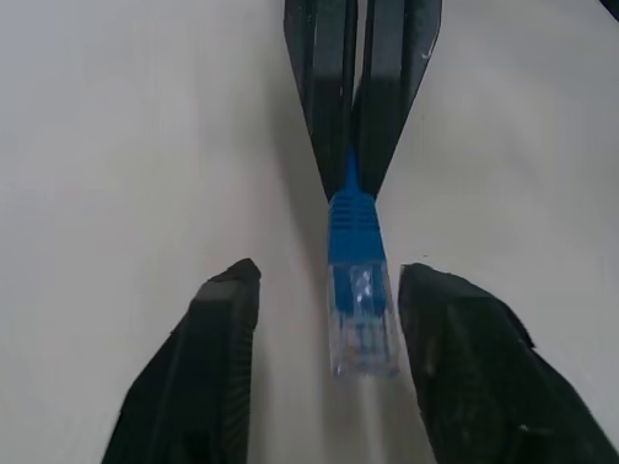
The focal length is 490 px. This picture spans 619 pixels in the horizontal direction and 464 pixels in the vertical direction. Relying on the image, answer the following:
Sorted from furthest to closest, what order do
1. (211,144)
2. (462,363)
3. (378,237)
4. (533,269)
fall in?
1. (211,144)
2. (533,269)
3. (378,237)
4. (462,363)

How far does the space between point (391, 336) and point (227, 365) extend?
1.13 inches

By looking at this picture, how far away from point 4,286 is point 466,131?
17.9 cm

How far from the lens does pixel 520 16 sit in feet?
0.675

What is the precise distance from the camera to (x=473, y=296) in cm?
8.3

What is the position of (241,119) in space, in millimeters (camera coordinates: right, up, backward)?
(-28, 46, -199)

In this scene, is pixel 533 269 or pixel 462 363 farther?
pixel 533 269

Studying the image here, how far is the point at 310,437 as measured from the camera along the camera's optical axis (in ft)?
0.412

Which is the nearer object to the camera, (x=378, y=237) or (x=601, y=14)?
(x=378, y=237)

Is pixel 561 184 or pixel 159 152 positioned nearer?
pixel 561 184

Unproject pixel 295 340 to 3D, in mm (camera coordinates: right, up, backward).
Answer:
(-4, -32, -141)

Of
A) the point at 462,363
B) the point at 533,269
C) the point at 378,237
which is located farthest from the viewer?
the point at 533,269

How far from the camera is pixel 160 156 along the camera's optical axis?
196 mm

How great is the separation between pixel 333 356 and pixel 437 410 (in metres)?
0.020

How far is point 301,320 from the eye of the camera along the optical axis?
0.144 metres

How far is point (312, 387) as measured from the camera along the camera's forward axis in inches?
5.22

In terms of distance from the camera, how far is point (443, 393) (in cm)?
8.0

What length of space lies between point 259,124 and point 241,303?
0.115m

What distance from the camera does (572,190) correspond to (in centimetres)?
15.4

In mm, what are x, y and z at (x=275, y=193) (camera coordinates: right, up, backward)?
(-12, 14, -174)

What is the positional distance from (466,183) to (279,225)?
6.4cm

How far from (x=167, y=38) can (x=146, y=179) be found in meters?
0.093

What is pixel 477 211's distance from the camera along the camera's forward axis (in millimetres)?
156
